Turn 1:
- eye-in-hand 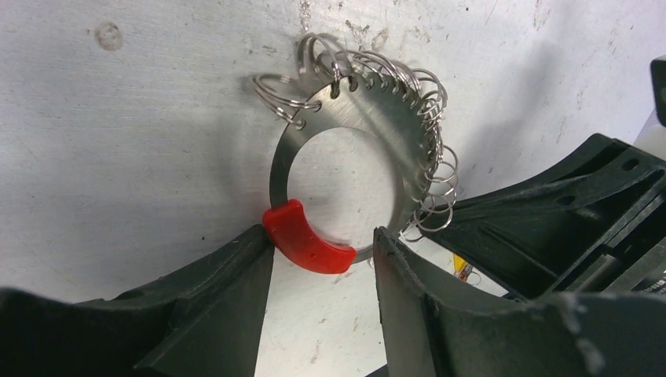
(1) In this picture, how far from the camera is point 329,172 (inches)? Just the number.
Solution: 6.3
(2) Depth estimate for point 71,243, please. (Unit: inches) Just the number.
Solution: 4.2
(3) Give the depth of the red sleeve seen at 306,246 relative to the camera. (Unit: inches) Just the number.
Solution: 6.4
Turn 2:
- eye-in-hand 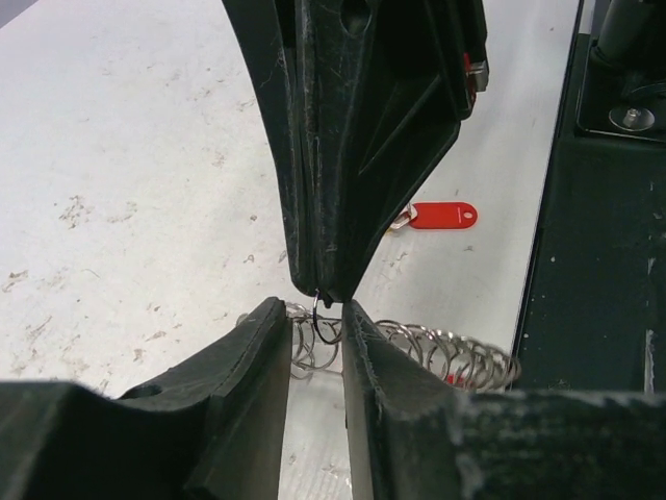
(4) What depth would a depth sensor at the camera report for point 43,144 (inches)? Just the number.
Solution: 17.0
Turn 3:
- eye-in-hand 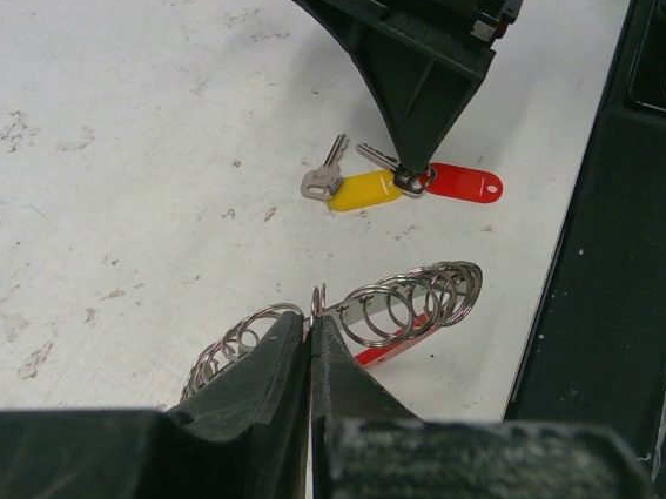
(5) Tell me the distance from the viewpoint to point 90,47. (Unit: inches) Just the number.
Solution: 15.0
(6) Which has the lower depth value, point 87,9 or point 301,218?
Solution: point 301,218
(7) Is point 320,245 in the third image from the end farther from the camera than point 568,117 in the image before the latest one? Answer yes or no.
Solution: No
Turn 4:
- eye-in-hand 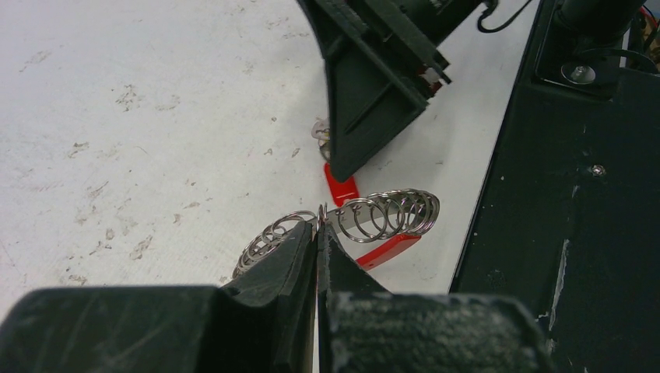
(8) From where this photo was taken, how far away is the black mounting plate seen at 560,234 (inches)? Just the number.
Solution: 9.9
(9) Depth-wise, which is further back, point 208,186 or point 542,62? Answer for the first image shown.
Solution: point 542,62
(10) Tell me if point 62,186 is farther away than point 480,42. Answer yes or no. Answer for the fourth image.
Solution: No
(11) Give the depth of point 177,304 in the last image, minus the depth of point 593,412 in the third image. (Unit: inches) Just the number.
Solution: -8.1
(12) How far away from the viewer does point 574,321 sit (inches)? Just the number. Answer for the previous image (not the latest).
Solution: 10.2
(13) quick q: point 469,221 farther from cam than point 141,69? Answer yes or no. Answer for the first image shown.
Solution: Yes
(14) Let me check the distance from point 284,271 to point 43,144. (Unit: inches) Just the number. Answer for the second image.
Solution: 11.9
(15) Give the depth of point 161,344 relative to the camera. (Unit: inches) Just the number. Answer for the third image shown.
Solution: 10.3
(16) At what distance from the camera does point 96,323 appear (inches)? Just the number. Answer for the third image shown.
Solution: 10.6
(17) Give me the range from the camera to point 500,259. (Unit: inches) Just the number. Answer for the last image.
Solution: 9.7
